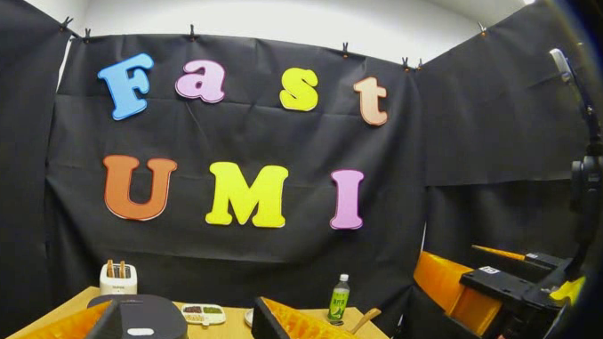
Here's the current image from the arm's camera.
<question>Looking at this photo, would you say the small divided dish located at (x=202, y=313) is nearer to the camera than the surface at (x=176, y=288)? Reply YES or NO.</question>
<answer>YES</answer>
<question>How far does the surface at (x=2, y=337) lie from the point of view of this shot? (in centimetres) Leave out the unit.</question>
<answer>43</answer>
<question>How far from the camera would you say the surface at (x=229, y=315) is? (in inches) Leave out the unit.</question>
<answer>34</answer>
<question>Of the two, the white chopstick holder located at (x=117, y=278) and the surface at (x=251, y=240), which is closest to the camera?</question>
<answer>white chopstick holder located at (x=117, y=278)</answer>
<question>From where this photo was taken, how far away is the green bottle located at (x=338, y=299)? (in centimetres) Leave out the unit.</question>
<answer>89</answer>
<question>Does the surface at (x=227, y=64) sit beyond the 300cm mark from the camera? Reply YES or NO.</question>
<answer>NO</answer>
